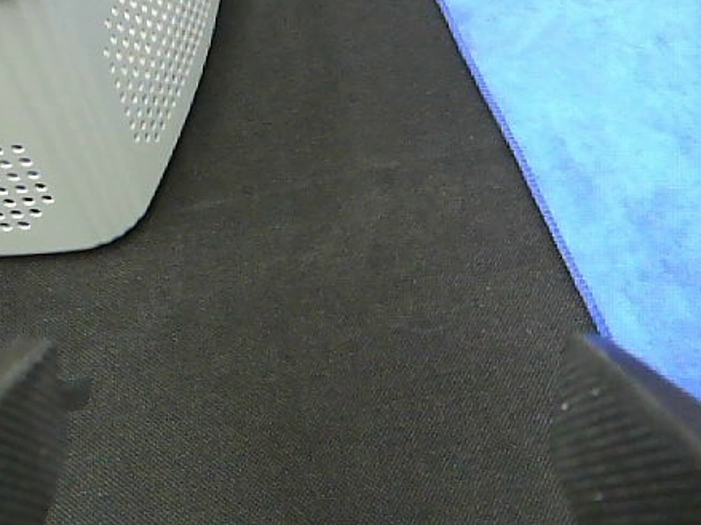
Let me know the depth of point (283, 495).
That's 37.0 centimetres.
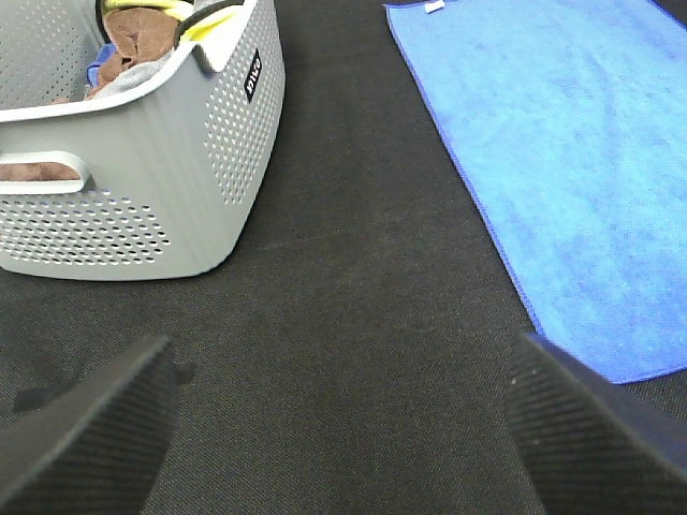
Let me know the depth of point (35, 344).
That's 43.1 centimetres.
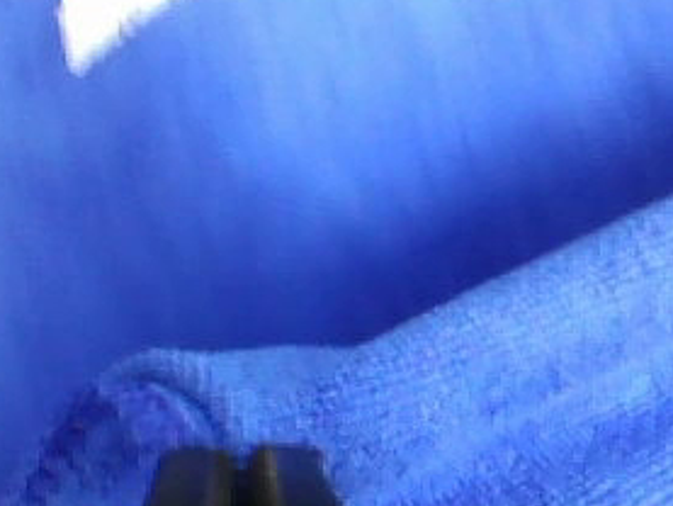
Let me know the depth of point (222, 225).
That's 22.5 centimetres.
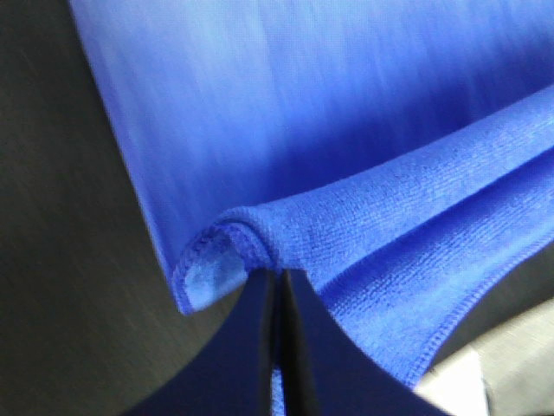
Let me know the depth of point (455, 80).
That's 26.0 centimetres.
